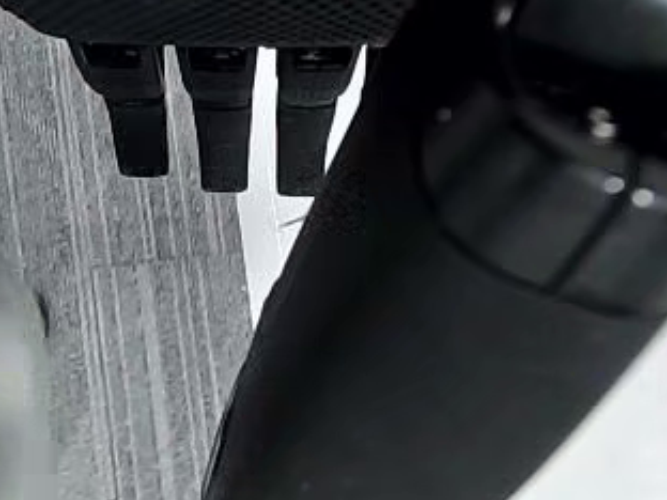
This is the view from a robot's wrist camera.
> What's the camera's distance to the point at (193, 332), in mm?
602 millimetres
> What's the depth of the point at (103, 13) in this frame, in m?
0.074 metres
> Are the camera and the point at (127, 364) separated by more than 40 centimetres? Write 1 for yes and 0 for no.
1
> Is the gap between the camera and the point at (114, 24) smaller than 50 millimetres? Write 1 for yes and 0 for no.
0
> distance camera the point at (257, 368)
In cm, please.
6.1 centimetres
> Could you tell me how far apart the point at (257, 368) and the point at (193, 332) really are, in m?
0.559 metres
